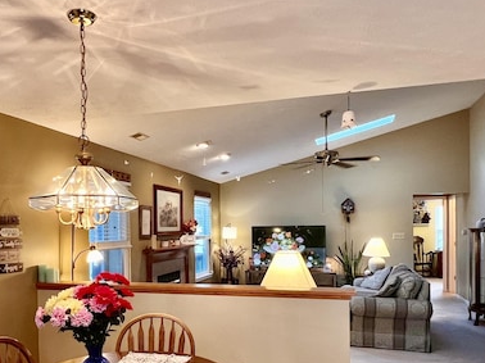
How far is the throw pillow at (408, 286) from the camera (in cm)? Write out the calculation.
Edge pixels: (399, 286), (422, 286)
Real size ≈ 27.3 cm
Apparent size = 422 − 399 = 23 px
Focal length ≈ 410 px
Distance from the camera = focal length × real size ÷ apparent size = 410 × 27.3 ÷ 23 = 486.7 cm
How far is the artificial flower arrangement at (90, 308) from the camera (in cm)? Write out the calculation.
Edge pixels: (36, 325), (130, 283)
Real size ≈ 40.6 cm
Apparent size = √((130 − 36)² + (325 − 283)²) = 103 px
Distance from the camera = focal length × real size ÷ apparent size = 410 × 40.6 ÷ 103 = 161.6 cm
